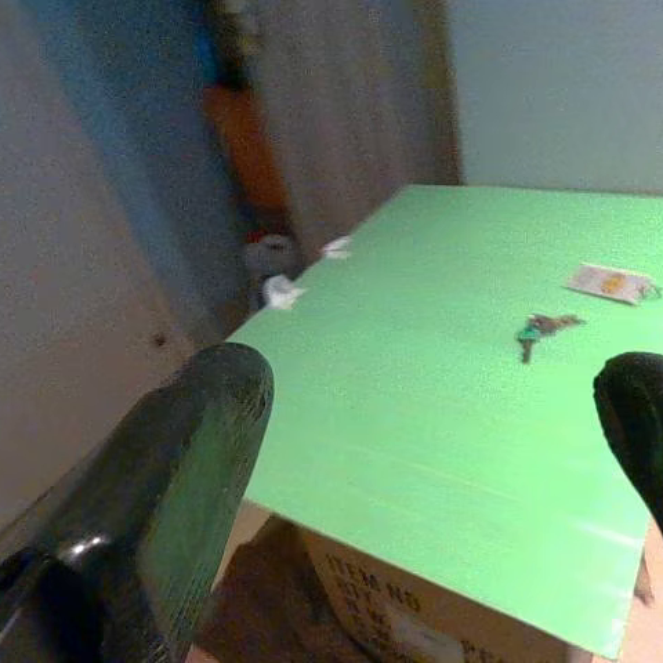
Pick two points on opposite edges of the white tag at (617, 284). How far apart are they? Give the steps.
Physical span ≈ 7.3 cm
Endpoints: (575, 274), (649, 292)
Span in the image = √((649 - 575)² + (292 - 274)²) = 76 px
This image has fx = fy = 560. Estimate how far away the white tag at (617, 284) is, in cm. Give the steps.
Depth = focal length · physical span / span in the image = 560 · 7.3 / 76 = 53.8 cm
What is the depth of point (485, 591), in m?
0.357
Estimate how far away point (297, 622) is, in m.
0.768
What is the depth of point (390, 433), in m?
0.469
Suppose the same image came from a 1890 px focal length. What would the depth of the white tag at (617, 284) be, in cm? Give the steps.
Depth = focal length · physical span / span in the image = 1890 · 7.3 / 76 = 181.5 cm
